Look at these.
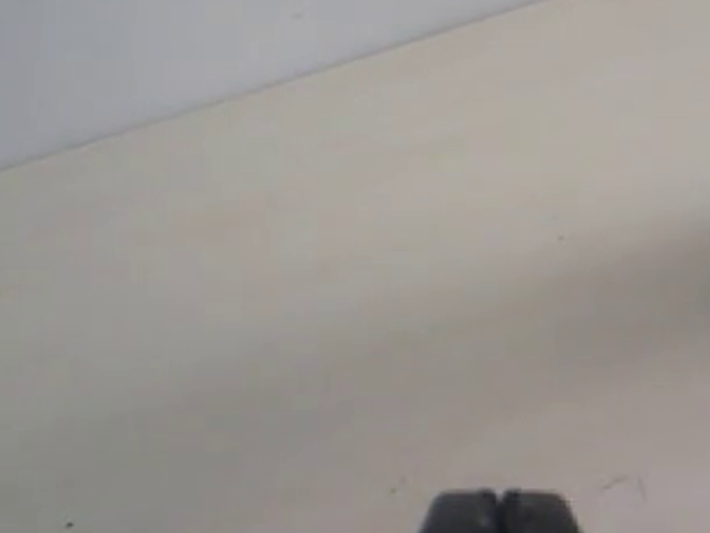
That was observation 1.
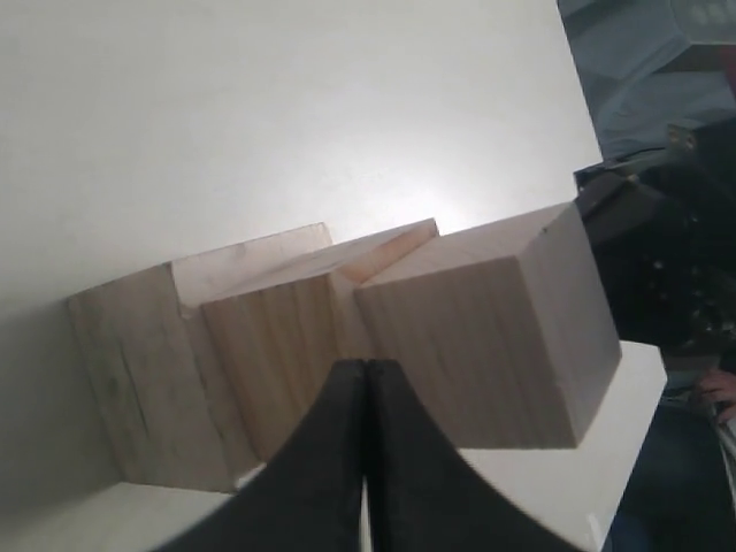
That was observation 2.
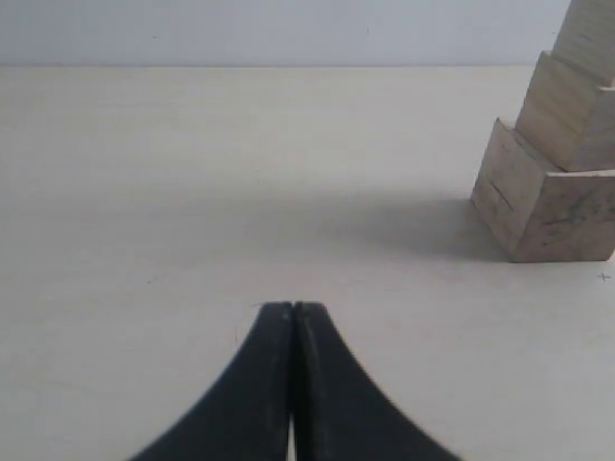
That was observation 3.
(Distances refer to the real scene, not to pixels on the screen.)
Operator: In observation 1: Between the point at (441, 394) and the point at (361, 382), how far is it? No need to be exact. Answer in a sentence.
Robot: It's about 35 millimetres.
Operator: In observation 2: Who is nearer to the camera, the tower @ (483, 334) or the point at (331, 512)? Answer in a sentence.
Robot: It looks like the point at (331, 512) is nearer.
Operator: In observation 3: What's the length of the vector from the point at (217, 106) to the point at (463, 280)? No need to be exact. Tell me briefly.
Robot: Around 313 millimetres.
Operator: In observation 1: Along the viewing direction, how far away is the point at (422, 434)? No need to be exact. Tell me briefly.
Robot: 397 millimetres or so.
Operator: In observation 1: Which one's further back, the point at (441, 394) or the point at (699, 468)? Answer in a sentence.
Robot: It would be the point at (441, 394).
